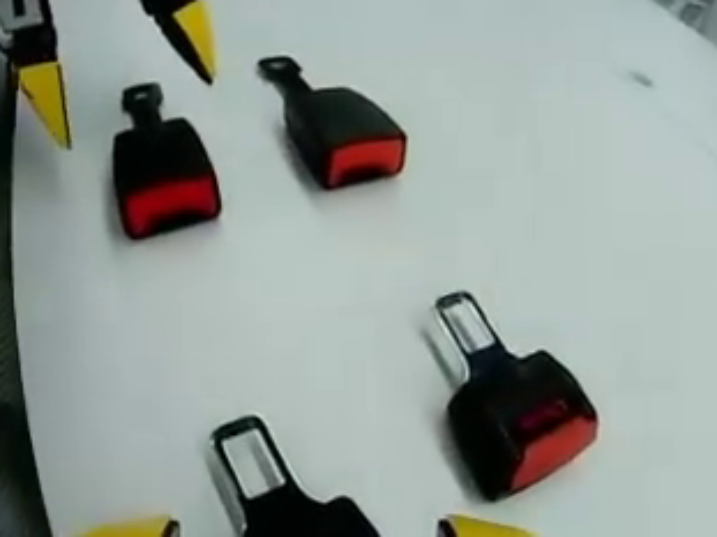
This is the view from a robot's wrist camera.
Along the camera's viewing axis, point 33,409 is 0.163 meters out.
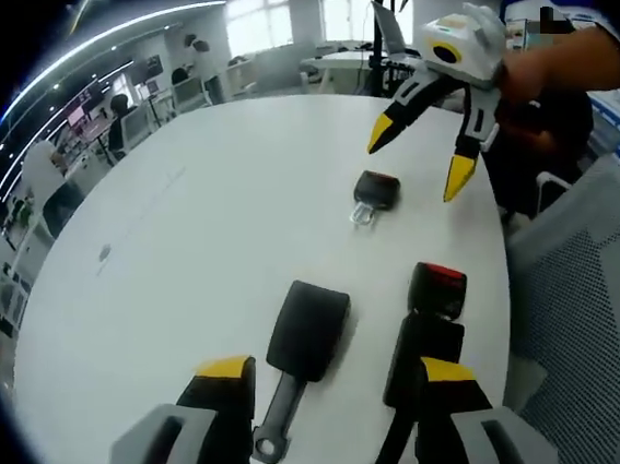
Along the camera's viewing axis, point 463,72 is 0.152 meters out.
